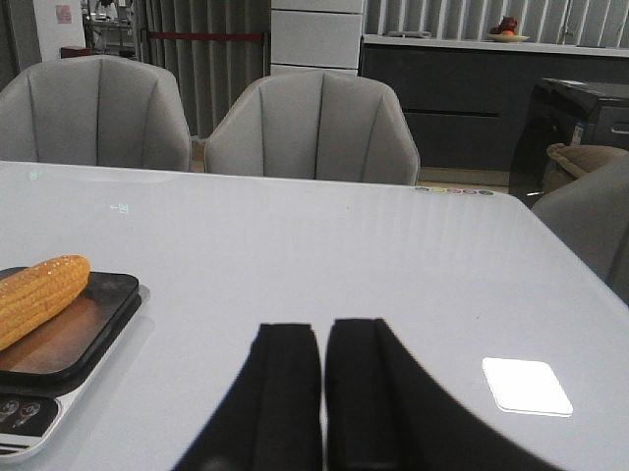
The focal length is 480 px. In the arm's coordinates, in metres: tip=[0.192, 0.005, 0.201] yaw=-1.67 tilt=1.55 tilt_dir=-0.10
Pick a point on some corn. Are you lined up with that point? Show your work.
Corn: pixel (35, 293)
Spot straight below the gripper: (324, 356)
Offset right in the image ≈ -0.209 m
Offset up in the image ≈ 0.222 m
Image right, in the arm's axes = (cos(yaw), sin(yaw)) = (cos(-1.67), sin(-1.67)) = (-0.099, -0.995)
Image up, in the arm's axes = (-sin(yaw), cos(yaw)) = (0.995, -0.099)
Move = offset right * image right + offset up * image up = -0.209 * (-0.099, -0.995) + 0.222 * (0.995, -0.099) = (0.242, 0.186) m
Goal = tip + move = (0.192, 0.005) + (0.242, 0.186) = (0.434, 0.191) m
Distance to move = sqrt(0.242^2 + 0.186^2) = 0.305 m
Lined up (within 0.02 m)? 0.305 >= 0.02, so no
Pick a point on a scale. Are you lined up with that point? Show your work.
Scale: pixel (49, 367)
Spot straight below the gripper: (324, 356)
Offset right in the image ≈ -0.184 m
Offset up in the image ≈ 0.180 m, after correcting for the viewing angle (in raw pixels, the point is below the landing spot)
Image right, in the arm's axes = (cos(yaw), sin(yaw)) = (cos(-1.67), sin(-1.67)) = (-0.099, -0.995)
Image up, in the arm's axes = (-sin(yaw), cos(yaw)) = (0.995, -0.099)
Move = offset right * image right + offset up * image up = -0.184 * (-0.099, -0.995) + 0.180 * (0.995, -0.099) = (0.197, 0.165) m
Goal = tip + move = (0.192, 0.005) + (0.197, 0.165) = (0.389, 0.170) m
Distance to move = sqrt(0.197^2 + 0.165^2) = 0.257 m
Lined up (within 0.02 m)? 0.257 >= 0.02, so no
